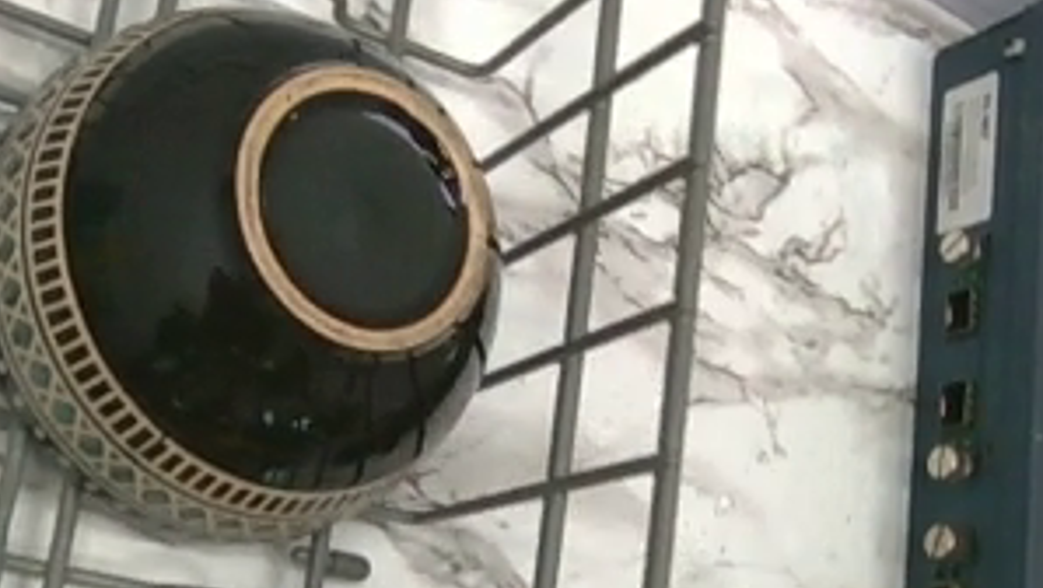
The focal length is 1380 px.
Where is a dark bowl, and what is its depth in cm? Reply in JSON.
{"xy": [236, 225], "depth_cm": 24.0}
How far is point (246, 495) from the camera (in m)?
0.27
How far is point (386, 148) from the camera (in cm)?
25.6
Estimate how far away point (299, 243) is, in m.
0.24
